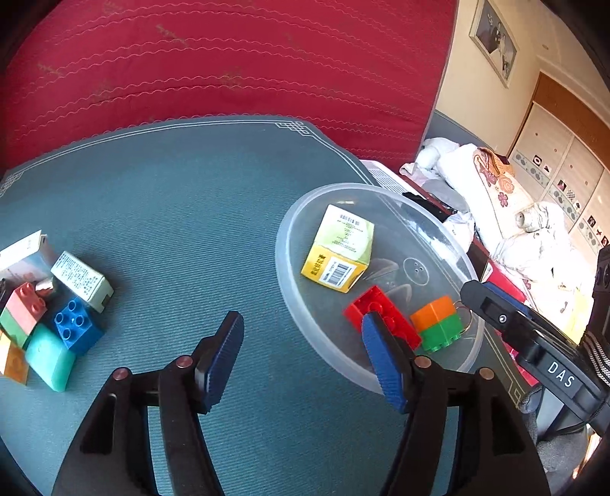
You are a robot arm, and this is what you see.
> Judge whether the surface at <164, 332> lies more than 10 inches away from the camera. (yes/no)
no
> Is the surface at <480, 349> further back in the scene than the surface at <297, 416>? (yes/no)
yes
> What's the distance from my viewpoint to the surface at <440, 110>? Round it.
Its depth is about 45 inches.
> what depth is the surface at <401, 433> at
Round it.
I'd estimate 5 inches.
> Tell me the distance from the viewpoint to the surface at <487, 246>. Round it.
The depth is 33 inches.
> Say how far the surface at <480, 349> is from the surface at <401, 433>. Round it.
roughly 6 inches
